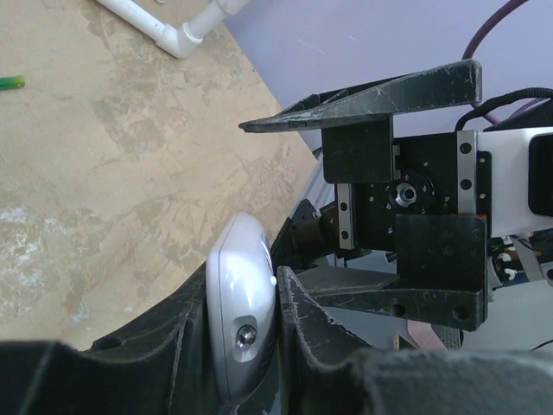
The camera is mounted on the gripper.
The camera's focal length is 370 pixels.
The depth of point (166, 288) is 40 centimetres.
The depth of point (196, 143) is 52 centimetres.
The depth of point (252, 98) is 68 centimetres.
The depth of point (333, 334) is 8 centimetres.
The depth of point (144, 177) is 43 centimetres.
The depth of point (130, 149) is 43 centimetres.
